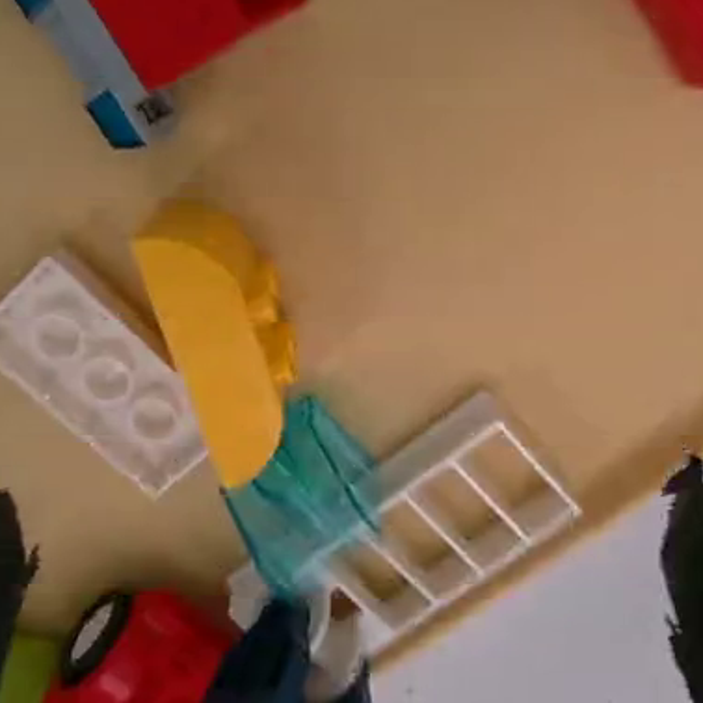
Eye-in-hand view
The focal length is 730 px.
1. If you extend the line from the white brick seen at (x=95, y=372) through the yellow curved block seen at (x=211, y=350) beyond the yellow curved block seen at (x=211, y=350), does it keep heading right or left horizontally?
Right.
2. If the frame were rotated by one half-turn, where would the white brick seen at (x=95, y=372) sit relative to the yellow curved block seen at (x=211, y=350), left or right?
Right.
